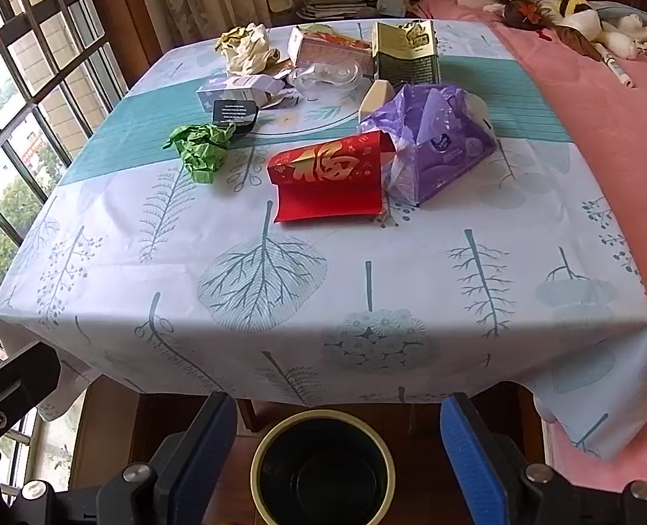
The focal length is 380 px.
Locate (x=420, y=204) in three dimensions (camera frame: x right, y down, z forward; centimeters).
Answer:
(8.2, -5.0, 31.1)

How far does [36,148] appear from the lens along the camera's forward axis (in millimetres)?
631

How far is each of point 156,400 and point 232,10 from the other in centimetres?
120.9

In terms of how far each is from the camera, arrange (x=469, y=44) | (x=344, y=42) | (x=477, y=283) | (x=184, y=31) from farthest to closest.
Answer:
(x=184, y=31) > (x=469, y=44) > (x=344, y=42) > (x=477, y=283)

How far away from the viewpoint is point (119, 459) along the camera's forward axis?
698 millimetres

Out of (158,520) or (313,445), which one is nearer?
(158,520)

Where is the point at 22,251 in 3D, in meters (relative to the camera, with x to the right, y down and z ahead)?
(-0.380, -0.023, 0.368)

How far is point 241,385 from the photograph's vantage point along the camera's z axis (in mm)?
346

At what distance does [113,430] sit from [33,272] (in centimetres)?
53.7

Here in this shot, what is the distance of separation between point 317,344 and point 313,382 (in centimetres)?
7.6

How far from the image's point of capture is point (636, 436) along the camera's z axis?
26.9 cm

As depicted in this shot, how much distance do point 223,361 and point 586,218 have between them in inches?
13.53

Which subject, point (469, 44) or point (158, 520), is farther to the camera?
point (469, 44)

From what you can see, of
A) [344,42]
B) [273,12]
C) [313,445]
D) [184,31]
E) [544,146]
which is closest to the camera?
[544,146]

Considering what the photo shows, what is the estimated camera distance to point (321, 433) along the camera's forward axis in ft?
2.205

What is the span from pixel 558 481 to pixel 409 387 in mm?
261

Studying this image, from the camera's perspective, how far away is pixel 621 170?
50.5 centimetres

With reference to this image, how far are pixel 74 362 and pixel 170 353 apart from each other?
246 mm

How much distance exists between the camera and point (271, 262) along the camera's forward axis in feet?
0.969

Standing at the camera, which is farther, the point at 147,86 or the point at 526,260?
the point at 147,86

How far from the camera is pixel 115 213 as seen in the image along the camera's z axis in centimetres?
36.9

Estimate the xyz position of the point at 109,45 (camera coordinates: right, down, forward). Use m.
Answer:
(-0.603, -0.625, 0.817)

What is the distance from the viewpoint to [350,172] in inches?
11.83
